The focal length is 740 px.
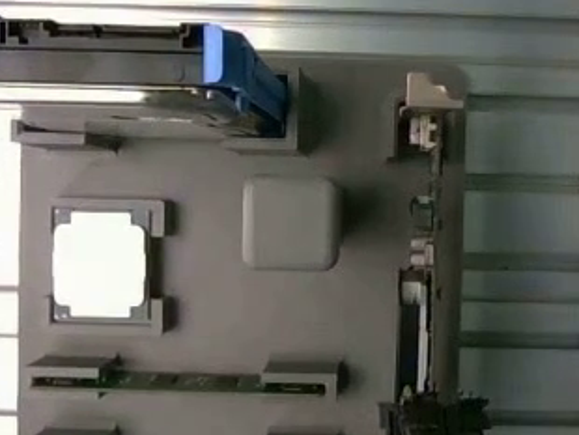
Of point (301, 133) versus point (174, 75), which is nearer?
point (174, 75)

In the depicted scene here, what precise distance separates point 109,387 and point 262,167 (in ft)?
0.406

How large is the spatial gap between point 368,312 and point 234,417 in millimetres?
84

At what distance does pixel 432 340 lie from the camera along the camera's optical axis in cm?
28.3

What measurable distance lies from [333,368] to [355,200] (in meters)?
0.082

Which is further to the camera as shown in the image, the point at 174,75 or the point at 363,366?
the point at 363,366

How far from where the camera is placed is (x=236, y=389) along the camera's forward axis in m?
0.347

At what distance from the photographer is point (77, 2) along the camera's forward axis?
0.384 metres

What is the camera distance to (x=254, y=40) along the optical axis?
372 millimetres

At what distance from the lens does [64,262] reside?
365 millimetres

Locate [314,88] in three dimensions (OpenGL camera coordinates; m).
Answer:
(0.013, 0.063, -0.361)

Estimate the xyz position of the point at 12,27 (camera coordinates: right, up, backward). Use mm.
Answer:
(-79, 55, -225)

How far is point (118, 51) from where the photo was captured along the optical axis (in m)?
0.221

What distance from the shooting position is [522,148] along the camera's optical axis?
35.3 centimetres

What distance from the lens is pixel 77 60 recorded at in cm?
22.2

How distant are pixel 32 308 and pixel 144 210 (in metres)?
0.077

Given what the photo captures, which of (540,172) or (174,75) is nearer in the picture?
(174,75)
